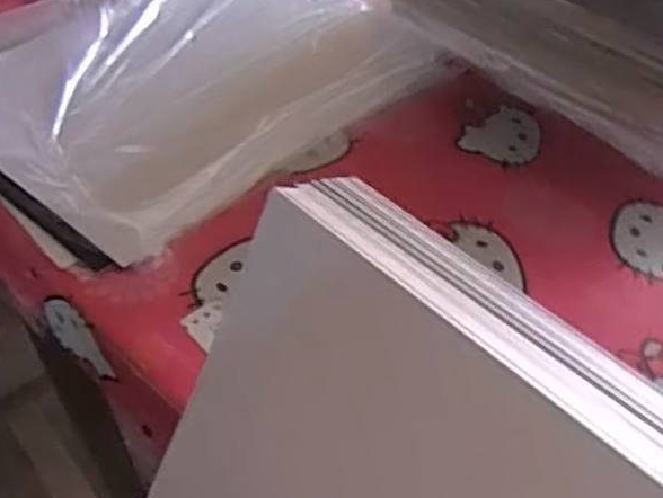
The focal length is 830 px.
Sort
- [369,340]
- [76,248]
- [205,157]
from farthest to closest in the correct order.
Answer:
[205,157] → [76,248] → [369,340]

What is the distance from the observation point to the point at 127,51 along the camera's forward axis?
2.287 ft

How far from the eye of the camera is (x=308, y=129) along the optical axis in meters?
0.636

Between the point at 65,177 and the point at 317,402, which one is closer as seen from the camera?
the point at 317,402

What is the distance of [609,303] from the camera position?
557 mm

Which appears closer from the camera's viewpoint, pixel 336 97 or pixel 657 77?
pixel 657 77

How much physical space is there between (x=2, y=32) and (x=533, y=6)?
16.75 inches

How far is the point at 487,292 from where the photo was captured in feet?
1.088

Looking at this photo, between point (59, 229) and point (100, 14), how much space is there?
248 mm

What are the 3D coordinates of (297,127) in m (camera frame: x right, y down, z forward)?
(-0.026, -0.093, 0.634)

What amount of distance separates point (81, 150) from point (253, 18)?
23.1 centimetres

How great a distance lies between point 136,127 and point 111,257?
13.7 centimetres

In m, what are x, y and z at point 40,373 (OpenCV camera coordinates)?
(-0.389, 0.166, 1.114)

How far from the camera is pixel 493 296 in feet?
1.084

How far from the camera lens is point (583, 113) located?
23.70 inches

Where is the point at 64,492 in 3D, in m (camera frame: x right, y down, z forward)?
(-0.357, 0.327, 1.123)

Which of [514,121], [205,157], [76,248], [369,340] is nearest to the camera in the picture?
[369,340]

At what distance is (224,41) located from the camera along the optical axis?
2.386 feet

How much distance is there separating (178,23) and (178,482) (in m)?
0.449

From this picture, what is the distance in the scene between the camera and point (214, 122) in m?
0.642

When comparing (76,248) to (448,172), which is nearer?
(76,248)

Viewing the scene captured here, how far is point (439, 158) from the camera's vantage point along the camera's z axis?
0.654 m

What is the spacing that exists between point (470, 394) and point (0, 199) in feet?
1.164
